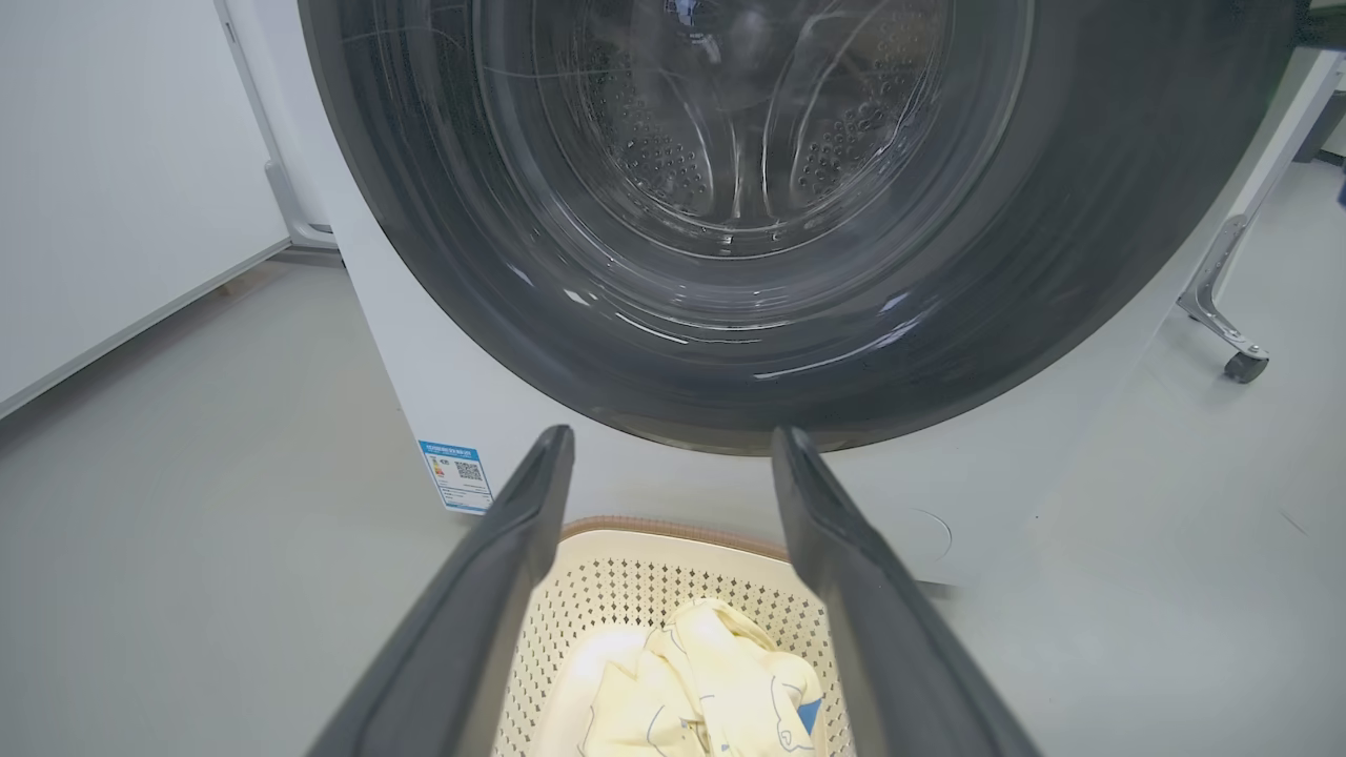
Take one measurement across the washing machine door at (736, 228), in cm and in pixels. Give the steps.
Physical size ≈ 44.8 cm
Edges: (381, 228), (1190, 228)
Size in the image = 1190 - 381 = 809 px
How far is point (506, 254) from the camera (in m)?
0.356
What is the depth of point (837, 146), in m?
0.334
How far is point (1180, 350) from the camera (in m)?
0.894
